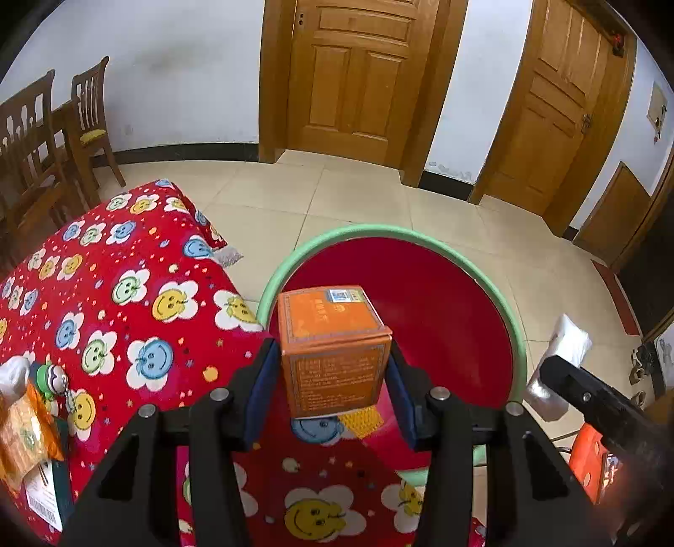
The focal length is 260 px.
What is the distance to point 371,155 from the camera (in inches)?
60.84

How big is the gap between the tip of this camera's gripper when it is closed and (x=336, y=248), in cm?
14.5

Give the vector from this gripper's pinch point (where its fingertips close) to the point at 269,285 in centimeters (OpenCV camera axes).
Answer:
(-5.5, -2.8, 8.7)

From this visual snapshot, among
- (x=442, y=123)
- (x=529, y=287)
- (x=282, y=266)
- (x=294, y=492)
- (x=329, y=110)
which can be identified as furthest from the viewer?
(x=329, y=110)

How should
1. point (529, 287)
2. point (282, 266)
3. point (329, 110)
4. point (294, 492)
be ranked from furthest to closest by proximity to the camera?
point (329, 110)
point (529, 287)
point (282, 266)
point (294, 492)

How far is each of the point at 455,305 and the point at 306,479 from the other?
24.6 cm

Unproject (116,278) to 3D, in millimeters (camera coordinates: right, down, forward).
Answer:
(-183, 0, 161)

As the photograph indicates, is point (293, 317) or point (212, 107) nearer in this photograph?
point (293, 317)

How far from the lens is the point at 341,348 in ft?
0.307

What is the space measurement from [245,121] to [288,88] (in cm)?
34.1

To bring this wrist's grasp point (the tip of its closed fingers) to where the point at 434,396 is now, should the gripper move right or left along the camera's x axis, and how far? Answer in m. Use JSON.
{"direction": "right", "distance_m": 0.032}

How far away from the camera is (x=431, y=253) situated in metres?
0.270

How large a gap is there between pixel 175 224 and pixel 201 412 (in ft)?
0.674

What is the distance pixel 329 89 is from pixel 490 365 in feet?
5.280

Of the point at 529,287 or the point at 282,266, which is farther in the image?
the point at 529,287

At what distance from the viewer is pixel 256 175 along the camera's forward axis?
1340 mm

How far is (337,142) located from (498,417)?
67.63 inches

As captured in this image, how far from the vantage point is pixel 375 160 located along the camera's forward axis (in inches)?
61.77

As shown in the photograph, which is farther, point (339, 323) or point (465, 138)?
point (465, 138)

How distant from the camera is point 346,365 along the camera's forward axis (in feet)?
0.325

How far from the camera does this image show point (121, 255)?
0.582 feet

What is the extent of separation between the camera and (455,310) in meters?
0.279

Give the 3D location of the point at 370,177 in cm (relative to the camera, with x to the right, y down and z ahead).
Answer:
(21.5, -59.7, 144.7)

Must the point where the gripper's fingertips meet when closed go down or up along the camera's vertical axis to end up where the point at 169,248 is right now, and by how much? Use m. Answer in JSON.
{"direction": "up", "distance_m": 0.060}

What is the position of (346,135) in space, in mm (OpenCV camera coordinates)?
(78, -905, 1466)

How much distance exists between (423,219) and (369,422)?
1.120 meters

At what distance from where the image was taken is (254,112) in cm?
121.2
